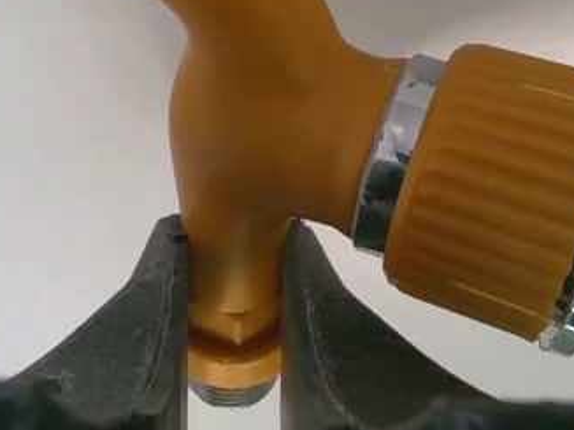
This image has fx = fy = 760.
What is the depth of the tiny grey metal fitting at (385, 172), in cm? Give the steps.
Physical span ≈ 2.8 cm
Opposite edges: (361, 247), (425, 56)
Apparent span = √((425 − 361)² + (247 − 56)²) = 201 px
Depth = focal length × physical span ÷ apparent span = 760 × 2.8 ÷ 201 = 10.6 cm
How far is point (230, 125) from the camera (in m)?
0.107
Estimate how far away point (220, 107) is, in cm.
10.6
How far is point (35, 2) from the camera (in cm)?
18.3
